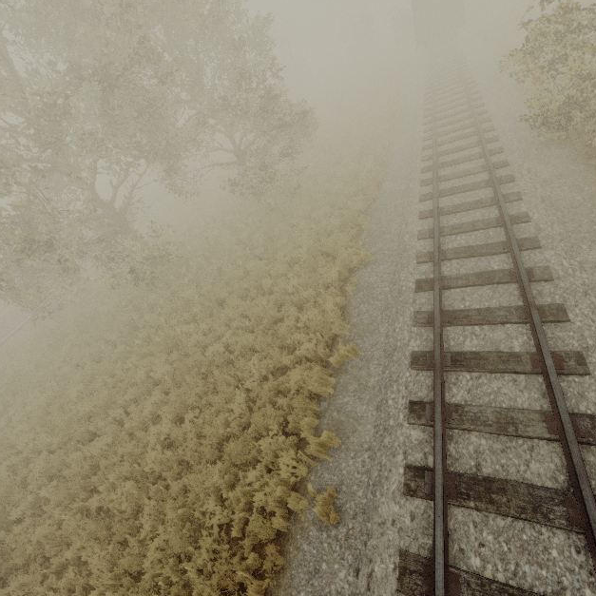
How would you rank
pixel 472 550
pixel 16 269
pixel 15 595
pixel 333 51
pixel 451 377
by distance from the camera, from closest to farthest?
1. pixel 472 550
2. pixel 451 377
3. pixel 15 595
4. pixel 16 269
5. pixel 333 51

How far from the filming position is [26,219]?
31.2ft

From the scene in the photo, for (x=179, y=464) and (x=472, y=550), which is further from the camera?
(x=179, y=464)

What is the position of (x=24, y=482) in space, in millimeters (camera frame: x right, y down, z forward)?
(-7722, 5203, 8491)

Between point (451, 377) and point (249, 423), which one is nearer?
point (451, 377)

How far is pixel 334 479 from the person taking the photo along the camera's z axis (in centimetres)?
497

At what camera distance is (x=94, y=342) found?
12.6m

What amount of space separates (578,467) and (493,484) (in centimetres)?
95

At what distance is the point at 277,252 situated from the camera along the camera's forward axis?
39.2ft

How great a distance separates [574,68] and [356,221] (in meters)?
6.62

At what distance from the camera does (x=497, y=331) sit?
556 centimetres

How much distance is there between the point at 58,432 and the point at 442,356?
34.8 ft

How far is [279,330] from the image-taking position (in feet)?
27.0

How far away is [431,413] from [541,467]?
143 centimetres

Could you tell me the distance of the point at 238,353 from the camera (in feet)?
27.2

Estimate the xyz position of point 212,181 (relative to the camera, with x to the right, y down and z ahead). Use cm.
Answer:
(-683, -931, 2424)

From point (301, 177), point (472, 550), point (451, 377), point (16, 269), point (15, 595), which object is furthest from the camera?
point (301, 177)

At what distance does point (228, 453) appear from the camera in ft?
21.6

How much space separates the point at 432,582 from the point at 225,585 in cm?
314

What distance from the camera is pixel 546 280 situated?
590 cm

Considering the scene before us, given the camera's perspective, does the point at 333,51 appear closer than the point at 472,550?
No

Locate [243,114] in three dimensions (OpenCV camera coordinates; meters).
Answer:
(-2.12, -7.15, 11.89)
